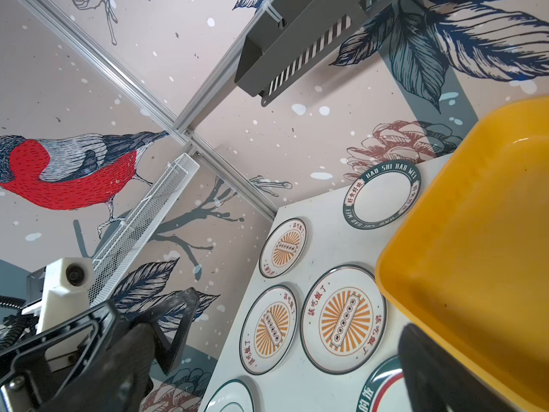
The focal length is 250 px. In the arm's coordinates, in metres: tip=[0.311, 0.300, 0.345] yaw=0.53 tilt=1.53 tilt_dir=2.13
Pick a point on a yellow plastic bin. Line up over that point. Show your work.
Yellow plastic bin: at (523, 252)
Going straight down, the gripper lands: below the picture
Gap right in the picture ≈ 0.146 m
Gap up in the picture ≈ 0.182 m
Picture right, in the arm's axes = (cos(yaw), sin(yaw)) = (cos(0.53), sin(0.53)) = (0.863, 0.506)
Picture up, in the arm's axes = (-sin(yaw), cos(yaw)) = (-0.506, 0.863)
Move = gap right × picture right + gap up × picture up = 0.146 × (0.863, 0.506) + 0.182 × (-0.506, 0.863) = (0.034, 0.231) m
Goal = tip + move = (0.311, 0.300) + (0.034, 0.231) = (0.345, 0.531) m
Length of the move = √(0.034² + 0.231²) = 0.233 m
Lined up before moving (within 0.02 m)? 0.233 ≥ 0.02, so no
